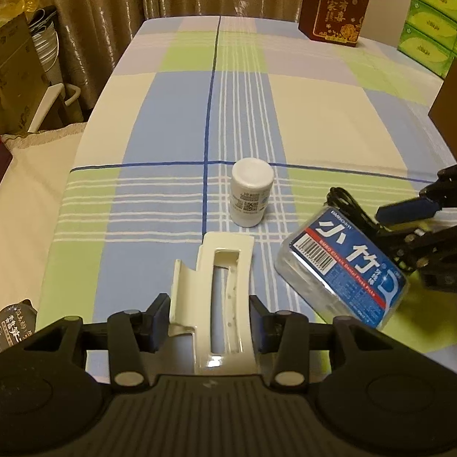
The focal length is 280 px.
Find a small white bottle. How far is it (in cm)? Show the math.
Pixel: (249, 191)
Opposite edges: (230, 190), (270, 194)
Apparent size = sqrt((270 - 230)^2 + (194 - 190)^2) = 40 px
Real size: about 2.6 cm
Depth = focal length * real size / apparent size = 280 * 2.6 / 40 = 18.2 cm
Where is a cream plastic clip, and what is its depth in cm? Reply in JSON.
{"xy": [218, 294], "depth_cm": 15.8}
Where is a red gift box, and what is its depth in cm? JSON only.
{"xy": [332, 22], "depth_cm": 34.6}
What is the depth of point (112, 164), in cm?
23.1
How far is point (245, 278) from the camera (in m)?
0.148
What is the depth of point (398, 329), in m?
0.155
